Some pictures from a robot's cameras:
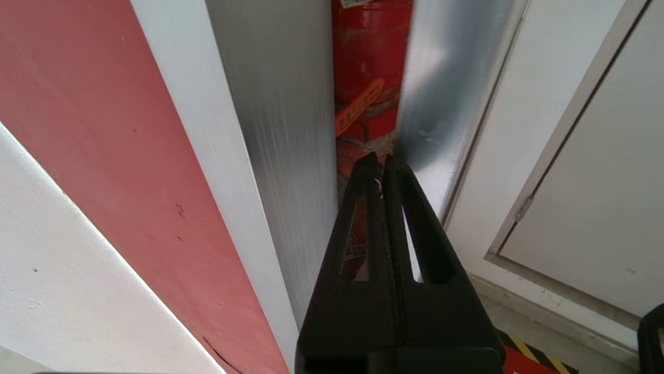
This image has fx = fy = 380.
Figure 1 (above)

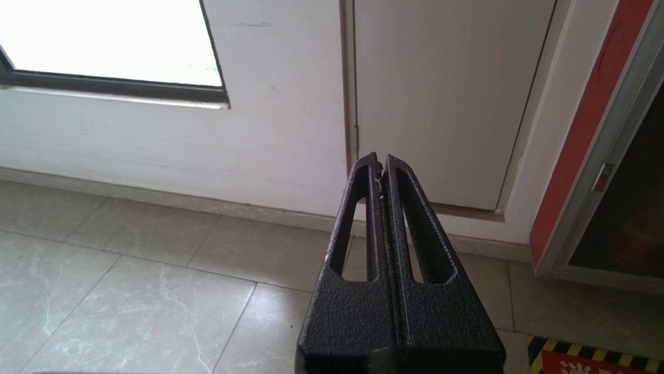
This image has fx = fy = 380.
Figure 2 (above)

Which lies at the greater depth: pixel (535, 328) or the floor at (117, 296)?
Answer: floor at (117, 296)
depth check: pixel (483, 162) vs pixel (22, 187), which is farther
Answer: pixel (22, 187)
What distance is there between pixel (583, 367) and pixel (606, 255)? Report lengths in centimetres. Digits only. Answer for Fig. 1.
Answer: 46.4
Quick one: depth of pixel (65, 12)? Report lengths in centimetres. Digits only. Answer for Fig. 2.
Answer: 130.8
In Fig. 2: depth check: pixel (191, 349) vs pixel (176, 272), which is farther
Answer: pixel (176, 272)
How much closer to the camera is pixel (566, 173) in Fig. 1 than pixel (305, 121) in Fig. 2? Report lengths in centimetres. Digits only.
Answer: 46.0
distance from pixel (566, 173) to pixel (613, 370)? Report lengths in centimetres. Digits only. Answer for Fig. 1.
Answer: 78.4
